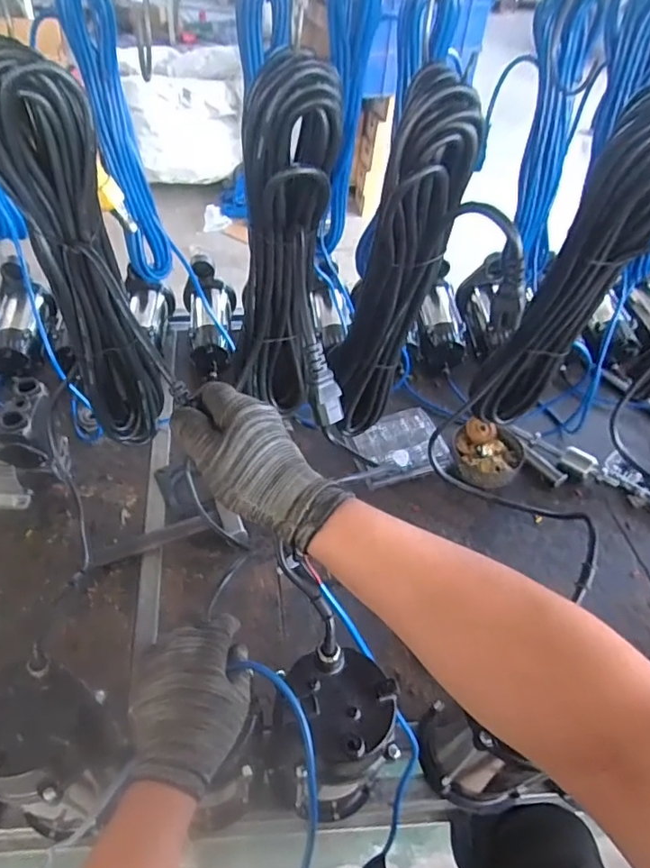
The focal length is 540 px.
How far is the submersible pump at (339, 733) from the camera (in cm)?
59.8
